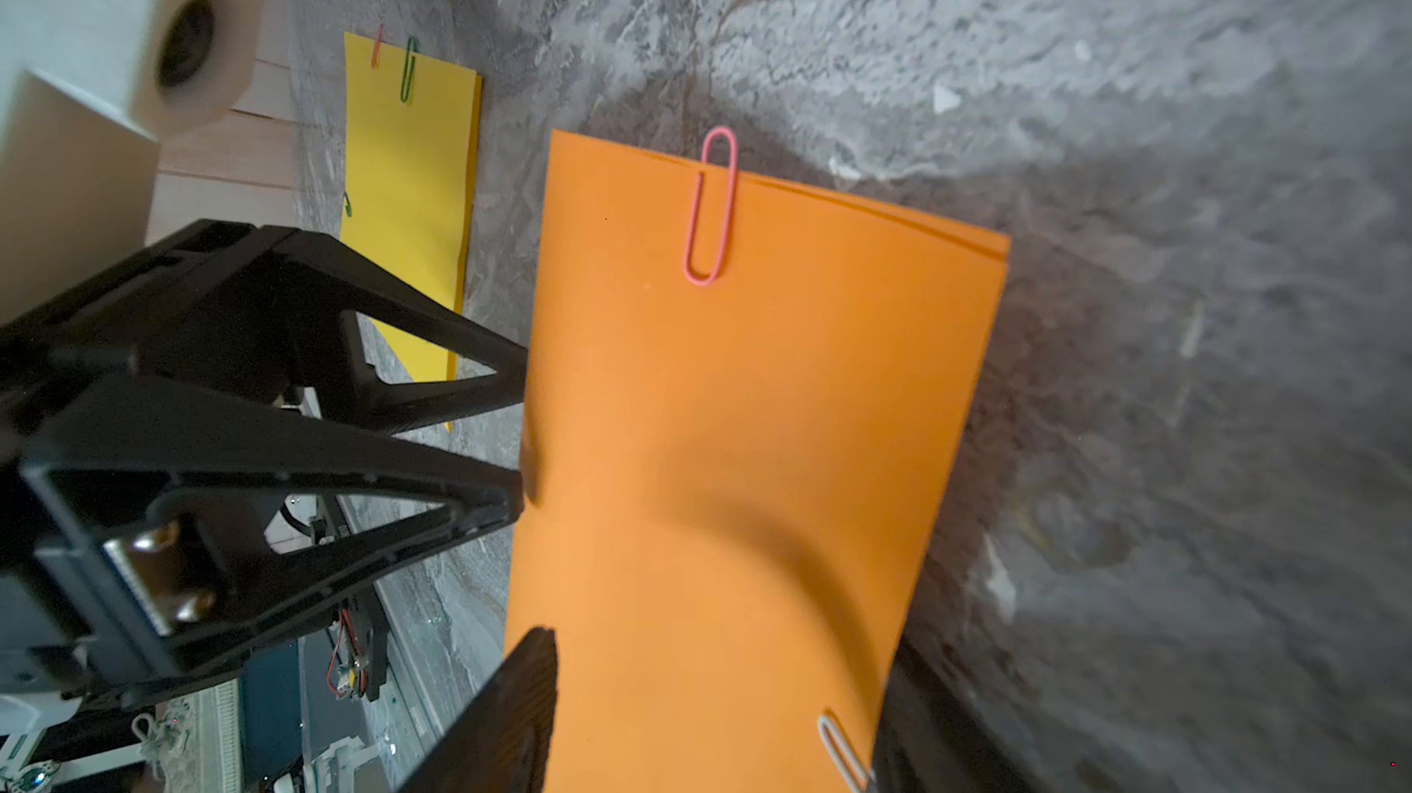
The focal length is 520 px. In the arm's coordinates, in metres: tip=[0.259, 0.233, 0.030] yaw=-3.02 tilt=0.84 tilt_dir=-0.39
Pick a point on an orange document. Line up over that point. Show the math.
Orange document: at (747, 413)
Spot straight below the gripper: (718, 656)
Gap right in the picture ~ -0.003 m
Gap up in the picture ~ 0.040 m
Picture right, in the arm's axes = (cos(yaw), sin(yaw)) = (cos(-3.02), sin(-3.02)) = (-0.993, -0.121)
Picture up, in the arm's axes = (-sin(yaw), cos(yaw)) = (0.121, -0.993)
Move = gap right * picture right + gap up * picture up = -0.003 * (-0.993, -0.121) + 0.040 * (0.121, -0.993) = (0.008, -0.039) m
Target = tip + move = (0.259, 0.233) + (0.008, -0.039) = (0.267, 0.194) m
Distance to move = sqrt(0.008**2 + (-0.039)**2) = 0.040 m
Lined up already (within 0.02 m)? 0.040 >= 0.02, so no
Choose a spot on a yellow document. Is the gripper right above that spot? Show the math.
Yellow document: at (411, 142)
Spot straight below the gripper: (718, 656)
Gap right in the picture ~ -0.228 m
Gap up in the picture ~ 0.135 m
Picture right, in the arm's axes = (cos(yaw), sin(yaw)) = (cos(-3.02), sin(-3.02)) = (-0.993, -0.121)
Picture up, in the arm's axes = (-sin(yaw), cos(yaw)) = (0.121, -0.993)
Move = gap right * picture right + gap up * picture up = -0.228 * (-0.993, -0.121) + 0.135 * (0.121, -0.993) = (0.243, -0.106) m
Target = tip + move = (0.259, 0.233) + (0.243, -0.106) = (0.502, 0.127) m
Distance to move = sqrt(0.243**2 + (-0.106)**2) = 0.265 m
Lined up (within 0.02 m)? 0.265 >= 0.02, so no
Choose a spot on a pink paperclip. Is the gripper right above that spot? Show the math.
Pink paperclip: at (716, 132)
Spot straight below the gripper: (718, 656)
Gap right in the picture ~ -0.019 m
Gap up in the picture ~ 0.095 m
Picture right, in the arm's axes = (cos(yaw), sin(yaw)) = (cos(-3.02), sin(-3.02)) = (-0.993, -0.121)
Picture up, in the arm's axes = (-sin(yaw), cos(yaw)) = (0.121, -0.993)
Move = gap right * picture right + gap up * picture up = -0.019 * (-0.993, -0.121) + 0.095 * (0.121, -0.993) = (0.030, -0.092) m
Target = tip + move = (0.259, 0.233) + (0.030, -0.092) = (0.289, 0.141) m
Distance to move = sqrt(0.030**2 + (-0.092)**2) = 0.097 m
Lined up (within 0.02 m)? 0.097 >= 0.02, so no
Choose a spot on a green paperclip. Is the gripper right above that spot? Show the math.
Green paperclip: at (411, 51)
Spot straight below the gripper: (718, 656)
Gap right in the picture ~ -0.223 m
Gap up in the picture ~ 0.173 m
Picture right, in the arm's axes = (cos(yaw), sin(yaw)) = (cos(-3.02), sin(-3.02)) = (-0.993, -0.121)
Picture up, in the arm's axes = (-sin(yaw), cos(yaw)) = (0.121, -0.993)
Move = gap right * picture right + gap up * picture up = -0.223 * (-0.993, -0.121) + 0.173 * (0.121, -0.993) = (0.242, -0.145) m
Target = tip + move = (0.259, 0.233) + (0.242, -0.145) = (0.501, 0.088) m
Distance to move = sqrt(0.242**2 + (-0.145)**2) = 0.282 m
Lined up (within 0.02 m)? 0.282 >= 0.02, so no
